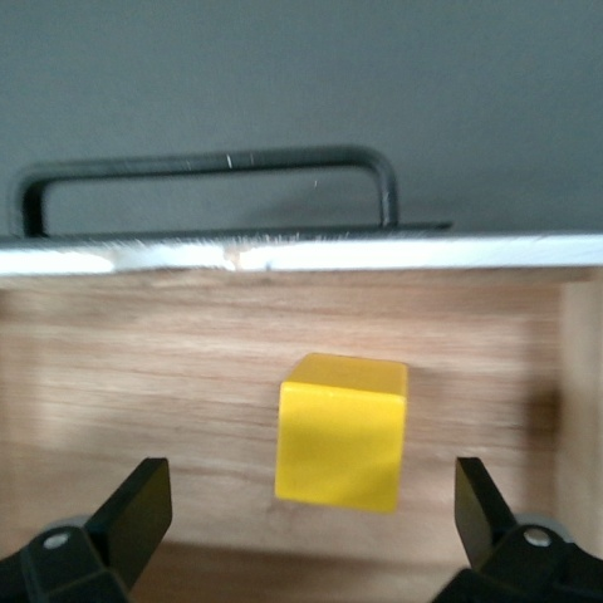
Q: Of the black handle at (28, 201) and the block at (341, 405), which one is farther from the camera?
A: The black handle.
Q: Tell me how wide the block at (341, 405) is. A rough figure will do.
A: 4 cm.
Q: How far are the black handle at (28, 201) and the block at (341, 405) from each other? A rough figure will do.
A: 16 cm.
